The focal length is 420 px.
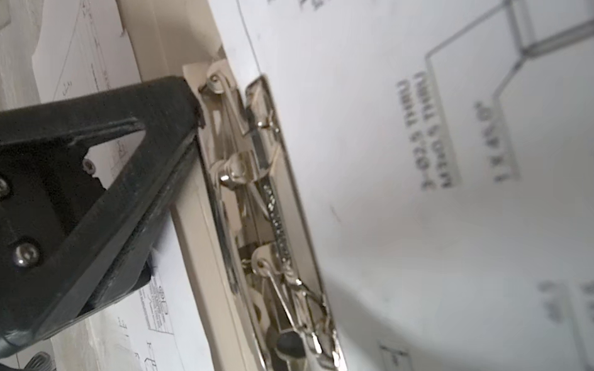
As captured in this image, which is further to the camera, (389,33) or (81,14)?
(81,14)

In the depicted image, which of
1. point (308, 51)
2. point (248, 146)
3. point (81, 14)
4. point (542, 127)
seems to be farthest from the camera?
point (81, 14)

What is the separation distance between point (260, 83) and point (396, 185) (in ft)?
0.14

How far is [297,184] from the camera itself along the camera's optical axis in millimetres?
104

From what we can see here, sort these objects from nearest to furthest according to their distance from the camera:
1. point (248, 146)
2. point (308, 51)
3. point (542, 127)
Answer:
point (542, 127)
point (308, 51)
point (248, 146)

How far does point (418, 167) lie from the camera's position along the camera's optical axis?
0.08 metres

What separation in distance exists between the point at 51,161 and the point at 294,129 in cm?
9.5

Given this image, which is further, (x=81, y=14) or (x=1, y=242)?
(x=81, y=14)

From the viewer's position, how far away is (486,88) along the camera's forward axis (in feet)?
0.21

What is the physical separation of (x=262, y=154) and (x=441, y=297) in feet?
0.18

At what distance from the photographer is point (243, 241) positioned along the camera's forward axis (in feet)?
0.41

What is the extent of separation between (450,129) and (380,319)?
43 mm

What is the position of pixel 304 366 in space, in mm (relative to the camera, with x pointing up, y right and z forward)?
(-47, 1, 119)

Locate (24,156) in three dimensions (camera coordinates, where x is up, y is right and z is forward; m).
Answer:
(0.009, -0.092, 0.134)

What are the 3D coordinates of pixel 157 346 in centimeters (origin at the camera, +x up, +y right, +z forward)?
(-7.7, -7.2, 21.4)

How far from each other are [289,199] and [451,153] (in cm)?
4.7

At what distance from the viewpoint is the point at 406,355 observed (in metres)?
0.09

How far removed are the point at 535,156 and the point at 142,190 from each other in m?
0.10

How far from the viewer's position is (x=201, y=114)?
0.13 m

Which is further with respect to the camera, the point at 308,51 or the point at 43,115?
the point at 43,115

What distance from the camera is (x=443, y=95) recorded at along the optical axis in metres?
0.07

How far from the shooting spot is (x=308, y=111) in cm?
9.4

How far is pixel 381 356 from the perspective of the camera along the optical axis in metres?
0.10
